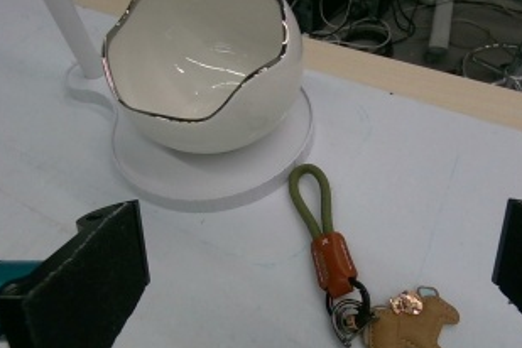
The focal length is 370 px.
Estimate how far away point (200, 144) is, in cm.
24.3
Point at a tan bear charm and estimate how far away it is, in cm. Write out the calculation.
Position in the image: (406, 328)
Edge pixels: (366, 335), (459, 318)
Span in the image = √((459 − 366)² + (335 − 318)²) = 95 px
Actual span ≈ 5.6 cm
Distance from the camera = focal length × actual span ÷ span in the image = 370 × 5.6 ÷ 95 = 21.8 cm
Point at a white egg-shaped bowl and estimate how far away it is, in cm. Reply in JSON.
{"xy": [201, 53], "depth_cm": 30.0}
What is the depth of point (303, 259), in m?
0.244
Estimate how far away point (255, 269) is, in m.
0.241
